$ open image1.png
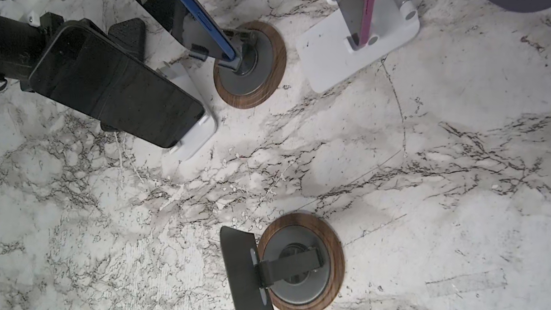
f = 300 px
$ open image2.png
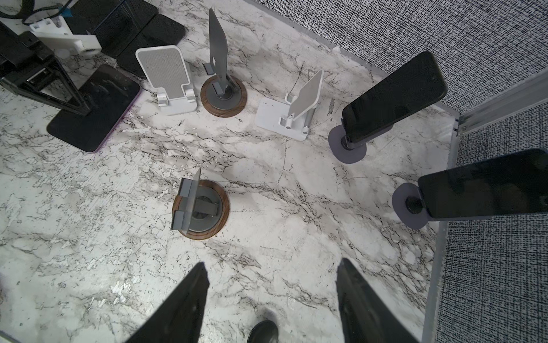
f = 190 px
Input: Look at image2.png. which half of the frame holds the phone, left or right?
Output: right
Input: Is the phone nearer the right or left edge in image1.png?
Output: left
